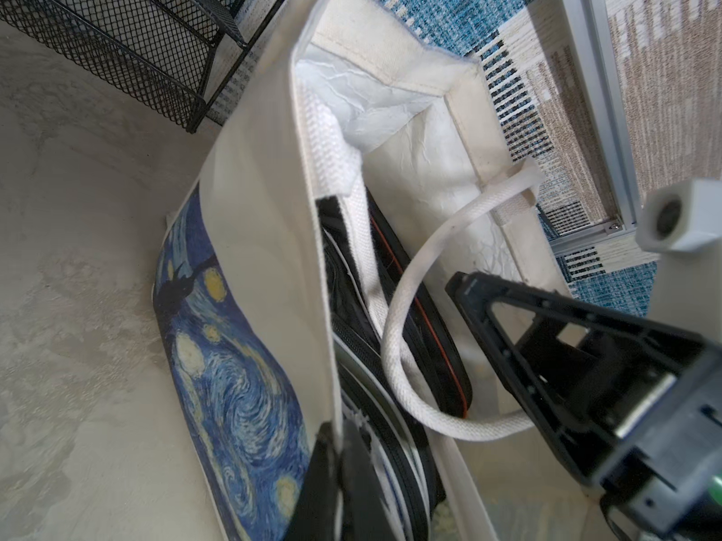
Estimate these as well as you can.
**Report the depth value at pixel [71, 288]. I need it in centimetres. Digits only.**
23.4

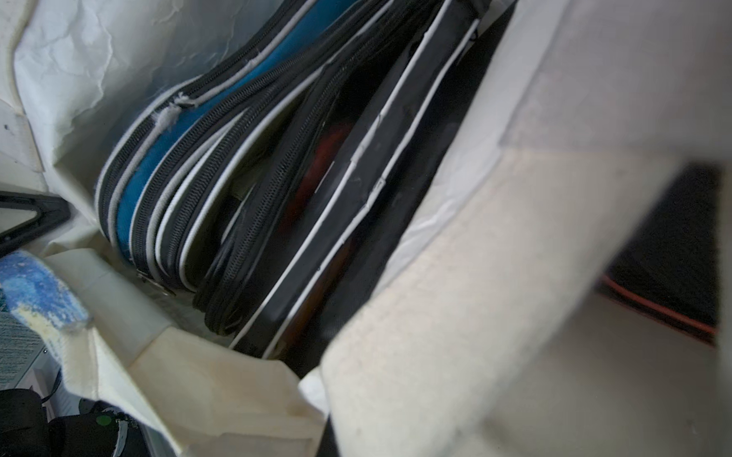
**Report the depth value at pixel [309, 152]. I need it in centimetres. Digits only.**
14.9

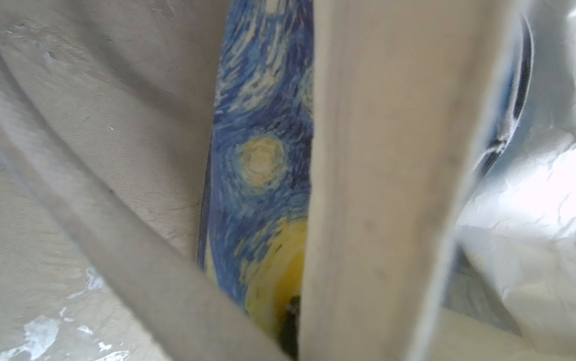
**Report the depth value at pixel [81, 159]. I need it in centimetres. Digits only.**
17.9

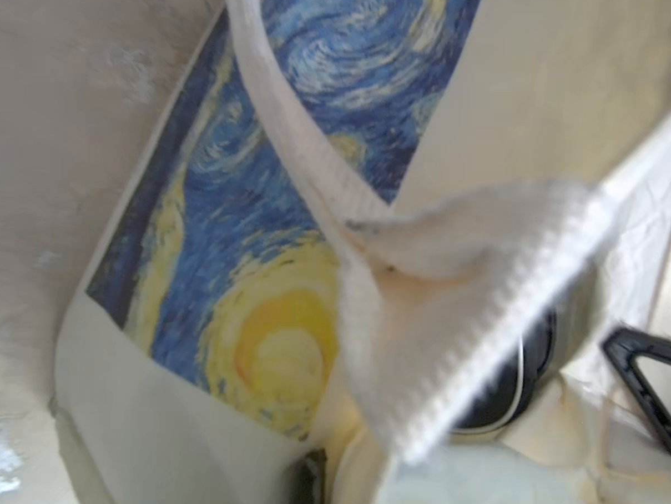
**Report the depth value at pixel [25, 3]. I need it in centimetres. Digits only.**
20.7

